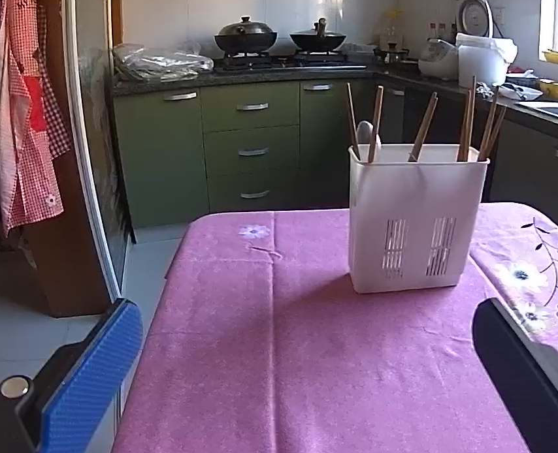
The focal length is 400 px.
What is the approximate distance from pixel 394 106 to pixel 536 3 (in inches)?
34.12

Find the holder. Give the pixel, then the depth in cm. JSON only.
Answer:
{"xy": [415, 220], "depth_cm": 39.6}

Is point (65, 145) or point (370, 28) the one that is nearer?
point (65, 145)

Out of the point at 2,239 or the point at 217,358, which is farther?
the point at 2,239

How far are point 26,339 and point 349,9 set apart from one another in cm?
244.3

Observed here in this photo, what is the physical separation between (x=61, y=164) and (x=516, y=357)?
1308mm

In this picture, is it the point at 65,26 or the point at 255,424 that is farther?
the point at 65,26

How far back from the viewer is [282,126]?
1.876 m

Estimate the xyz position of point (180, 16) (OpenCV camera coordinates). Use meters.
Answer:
(-0.563, -1.146, 1.961)

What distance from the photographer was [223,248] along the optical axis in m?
0.544

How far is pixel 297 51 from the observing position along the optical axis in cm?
209.6

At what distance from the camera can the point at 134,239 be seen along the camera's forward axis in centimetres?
196.8

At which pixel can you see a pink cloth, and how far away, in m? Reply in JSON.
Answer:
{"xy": [311, 384], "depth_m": 0.334}

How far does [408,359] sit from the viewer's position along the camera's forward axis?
1.149 ft

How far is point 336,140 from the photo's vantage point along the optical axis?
197.7 cm

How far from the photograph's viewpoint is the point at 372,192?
1.250ft

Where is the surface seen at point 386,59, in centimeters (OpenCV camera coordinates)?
(59.7, -93.4, 205.4)

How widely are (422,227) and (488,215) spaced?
0.910 ft

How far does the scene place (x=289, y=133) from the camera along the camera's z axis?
1.901 m
